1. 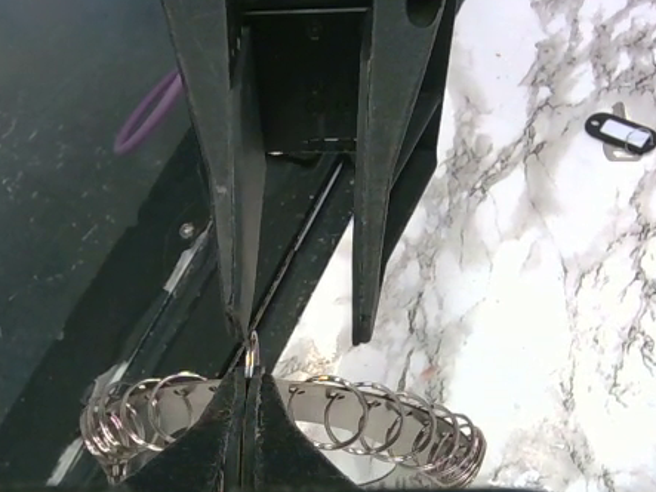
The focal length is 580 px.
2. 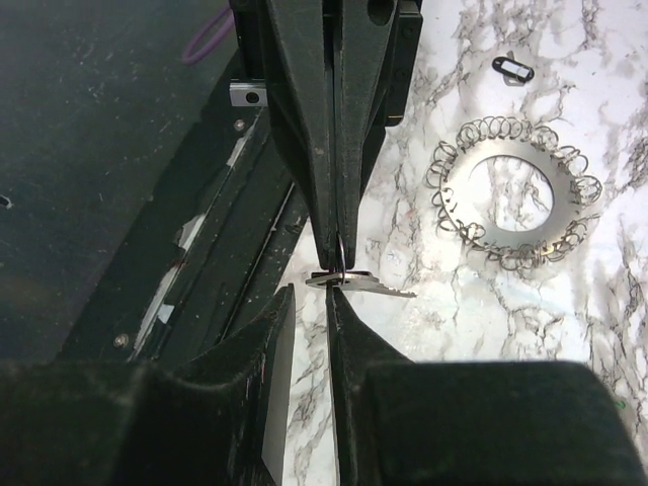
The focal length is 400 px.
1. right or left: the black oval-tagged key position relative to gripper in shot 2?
right
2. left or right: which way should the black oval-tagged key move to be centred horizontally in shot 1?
left
